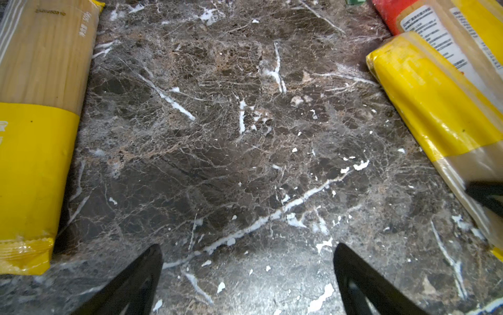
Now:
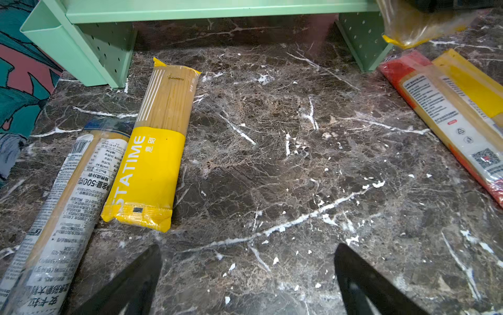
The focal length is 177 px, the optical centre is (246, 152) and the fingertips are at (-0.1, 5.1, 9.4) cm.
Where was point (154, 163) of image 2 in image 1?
[6, 166]
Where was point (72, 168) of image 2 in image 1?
out of view
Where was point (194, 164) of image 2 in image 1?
[98, 157]
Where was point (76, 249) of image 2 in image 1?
out of view
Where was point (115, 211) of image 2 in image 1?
out of view
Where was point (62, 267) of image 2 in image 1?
out of view
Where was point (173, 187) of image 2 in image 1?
[55, 199]
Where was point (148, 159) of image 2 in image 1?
out of view
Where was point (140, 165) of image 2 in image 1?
out of view
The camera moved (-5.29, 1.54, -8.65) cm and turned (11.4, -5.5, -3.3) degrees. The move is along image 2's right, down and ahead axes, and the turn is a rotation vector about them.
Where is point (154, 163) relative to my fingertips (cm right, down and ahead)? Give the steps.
In image 1: (6, 166)
Lens distortion: small
With the camera's turn undone = (6, 166) rotated by (-11.4, 5.5, 3.3) degrees = (42, 186)
Shift in x = 42 - 154 = -112 px
Pixels from centre = 42 - 246 = -204 px
Depth = (focal length · move right - pixels from centre · move ahead) / shift = (177 · (-5.29) - (-204) · (-8.65)) / (-112) = (-936.33 - 1764.6) / (-112) = -2700.93 / (-112) = 24.1 cm
Right of the camera = (x - centre x) · depth / focal length = (154 - 246) · 24.1 / 177 = -12.5 cm
Down from the camera = (y - centre y) · depth / focal length = (163 - 152) · 24.1 / 177 = 1.5 cm
Offset = (right, down, depth) - fingertips = (-12.5, 1.5, 24.1) - (-0.1, 5.1, 9.4) = (-12.4, -3.6, 14.7) cm
Between the fingers? no
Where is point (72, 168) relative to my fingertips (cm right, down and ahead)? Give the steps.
In image 1: out of view, so can't triangulate
Depth ≈ 23.3 cm
Right of the camera = (x - centre x) · depth / focal length = (72 - 246) · 23.3 / 177 = -22.9 cm
Down from the camera = (y - centre y) · depth / focal length = (168 - 152) · 23.3 / 177 = 2.1 cm
Offset = (right, down, depth) - fingertips = (-22.9, 2.1, 23.3) - (-0.1, 5.1, 9.4) = (-22.8, -3.0, 13.9) cm
Between the fingers? no
